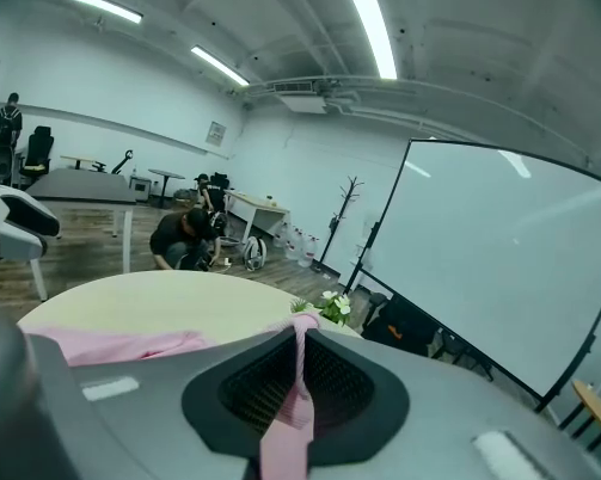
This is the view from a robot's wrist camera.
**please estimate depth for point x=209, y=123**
3.76 metres.

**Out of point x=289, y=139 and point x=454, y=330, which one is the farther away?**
Point x=289, y=139.

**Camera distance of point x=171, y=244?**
1.31 metres.

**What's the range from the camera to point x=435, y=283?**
0.73 metres.

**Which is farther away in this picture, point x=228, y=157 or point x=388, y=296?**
Point x=228, y=157.

